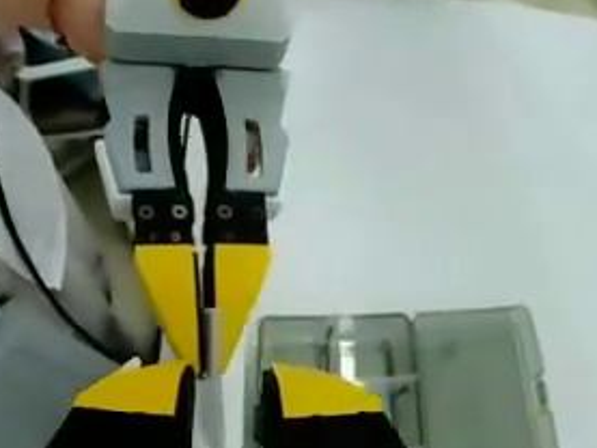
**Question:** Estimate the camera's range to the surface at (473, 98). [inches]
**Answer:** about 22.8 in

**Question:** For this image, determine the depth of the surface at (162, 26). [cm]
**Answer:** about 15.8 cm

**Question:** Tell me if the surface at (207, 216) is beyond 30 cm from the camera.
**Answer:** no

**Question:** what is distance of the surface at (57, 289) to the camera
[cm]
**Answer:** about 28.4 cm

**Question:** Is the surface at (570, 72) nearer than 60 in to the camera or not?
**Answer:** yes

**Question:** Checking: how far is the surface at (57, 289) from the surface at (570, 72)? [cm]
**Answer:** about 79.0 cm

